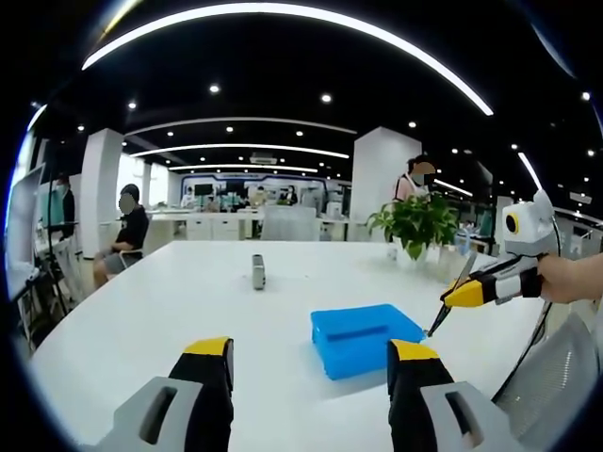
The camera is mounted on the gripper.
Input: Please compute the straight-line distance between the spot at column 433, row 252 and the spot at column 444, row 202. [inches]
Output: 21.5 inches
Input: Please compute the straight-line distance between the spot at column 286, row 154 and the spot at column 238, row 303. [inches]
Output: 193.6 inches
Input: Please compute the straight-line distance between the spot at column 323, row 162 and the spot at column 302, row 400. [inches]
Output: 199.4 inches
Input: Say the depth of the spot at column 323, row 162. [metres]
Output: 4.712 metres.
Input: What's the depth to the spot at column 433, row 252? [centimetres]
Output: Maybe 111.0 centimetres.
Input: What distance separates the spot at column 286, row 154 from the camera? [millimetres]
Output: Roughly 4677 millimetres from the viewpoint.
